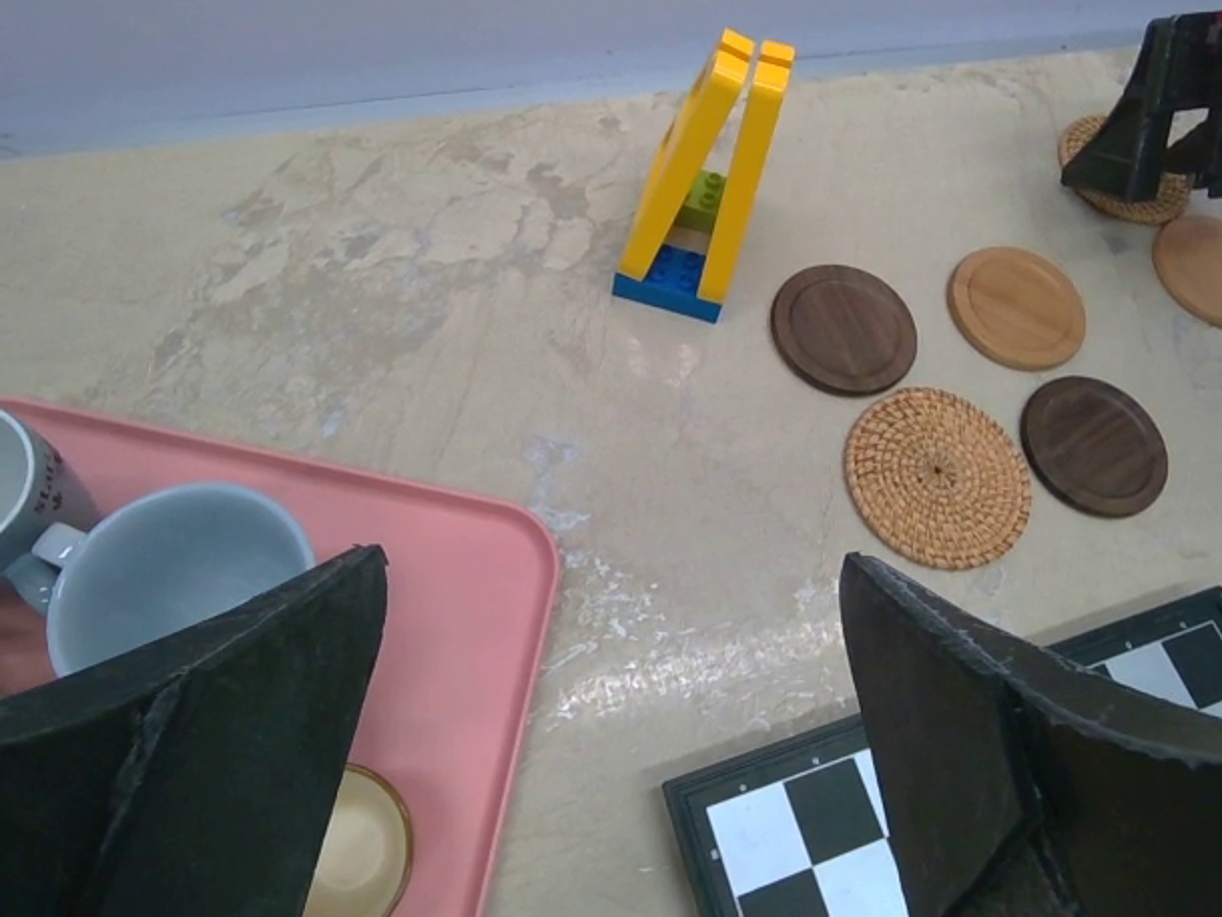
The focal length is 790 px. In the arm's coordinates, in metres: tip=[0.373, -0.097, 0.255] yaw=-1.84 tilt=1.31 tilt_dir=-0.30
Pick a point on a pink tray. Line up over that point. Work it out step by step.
Pink tray: pixel (474, 570)
Going straight down, the gripper lands at: (578, 725)
Gap right in the image ≈ -0.054 m
Gap up in the image ≈ 0.070 m
Image right, in the arm's axes = (cos(yaw), sin(yaw)) = (cos(-1.84), sin(-1.84)) = (-0.266, -0.964)
Image up, in the arm's axes = (-sin(yaw), cos(yaw)) = (0.964, -0.266)
Move = gap right × image right + gap up × image up = -0.054 × (-0.266, -0.964) + 0.070 × (0.964, -0.266) = (0.082, 0.033) m
Target = tip + move = (0.373, -0.097) + (0.082, 0.033) = (0.455, -0.064) m
Length of the move = √(0.082² + 0.033²) = 0.088 m
Lined up already (within 0.02 m)? 0.088 ≥ 0.02, so no
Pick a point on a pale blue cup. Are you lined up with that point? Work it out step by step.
Pale blue cup: pixel (193, 550)
Going straight down, the gripper lands at: (578, 725)
Gap right in the image ≈ -0.155 m
Gap up in the image ≈ 0.055 m
Image right, in the arm's axes = (cos(yaw), sin(yaw)) = (cos(-1.84), sin(-1.84)) = (-0.266, -0.964)
Image up, in the arm's axes = (-sin(yaw), cos(yaw)) = (0.964, -0.266)
Move = gap right × image right + gap up × image up = -0.155 × (-0.266, -0.964) + 0.055 × (0.964, -0.266) = (0.094, 0.135) m
Target = tip + move = (0.373, -0.097) + (0.094, 0.135) = (0.467, 0.038) m
Length of the move = √(0.094² + 0.135²) = 0.165 m
Lined up (within 0.02 m)? 0.165 ≥ 0.02, so no
